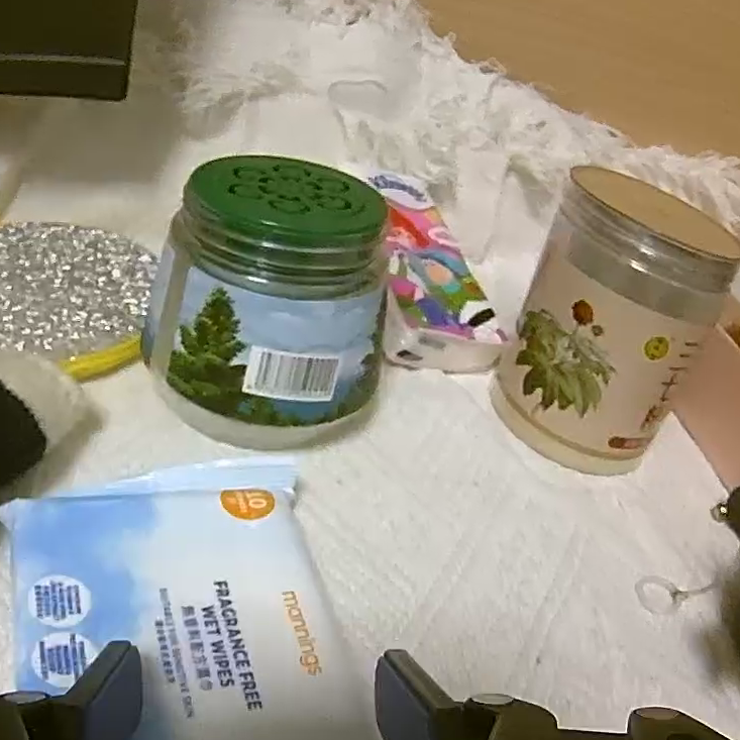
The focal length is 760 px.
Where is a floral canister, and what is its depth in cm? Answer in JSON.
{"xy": [606, 321], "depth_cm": 23.6}
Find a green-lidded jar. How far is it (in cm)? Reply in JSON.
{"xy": [270, 302], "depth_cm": 21.3}
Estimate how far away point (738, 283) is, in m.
0.375
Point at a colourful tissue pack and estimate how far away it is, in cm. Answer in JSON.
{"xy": [441, 291], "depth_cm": 30.5}
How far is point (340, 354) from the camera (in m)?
0.228
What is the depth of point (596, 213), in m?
0.224
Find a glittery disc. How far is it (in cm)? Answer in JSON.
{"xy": [42, 291], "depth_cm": 27.8}
